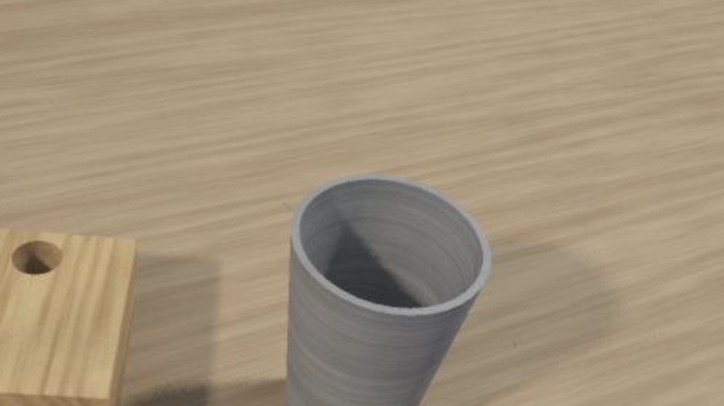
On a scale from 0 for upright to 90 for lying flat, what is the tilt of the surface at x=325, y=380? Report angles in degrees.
6 deg
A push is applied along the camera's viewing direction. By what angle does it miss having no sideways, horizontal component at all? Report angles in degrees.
50 deg
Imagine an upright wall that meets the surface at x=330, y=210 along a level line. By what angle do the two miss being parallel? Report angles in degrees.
6 deg
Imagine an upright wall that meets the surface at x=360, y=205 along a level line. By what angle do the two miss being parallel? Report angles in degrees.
6 deg
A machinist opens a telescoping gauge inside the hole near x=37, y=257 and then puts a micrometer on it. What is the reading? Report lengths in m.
0.020 metres
